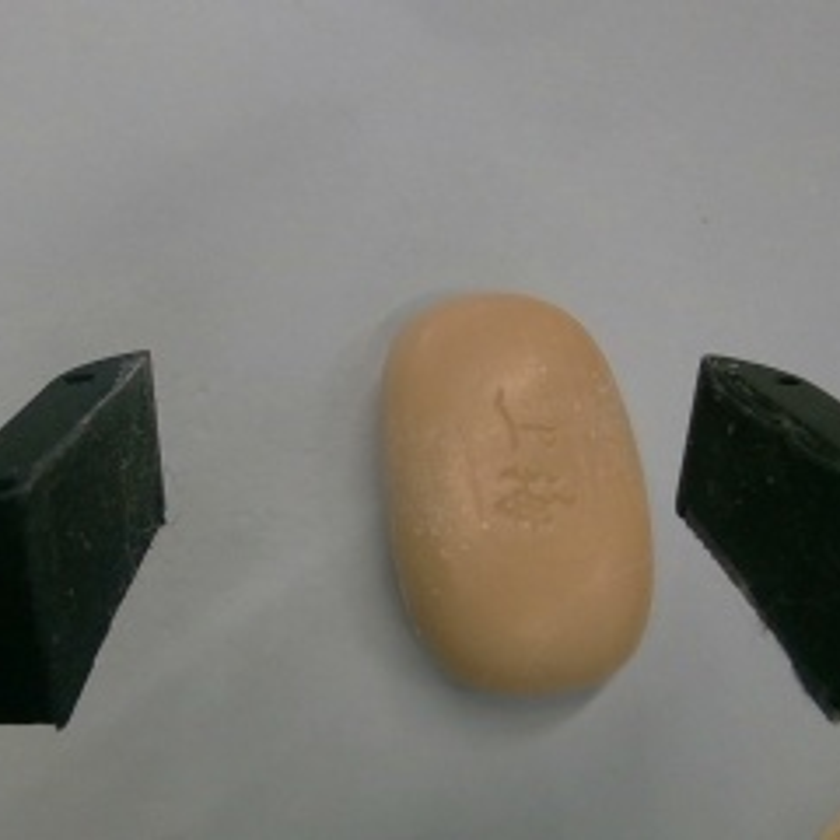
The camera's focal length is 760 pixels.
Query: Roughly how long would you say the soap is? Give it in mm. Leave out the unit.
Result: 88
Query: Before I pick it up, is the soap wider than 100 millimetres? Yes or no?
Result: No
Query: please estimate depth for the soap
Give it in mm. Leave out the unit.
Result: 158
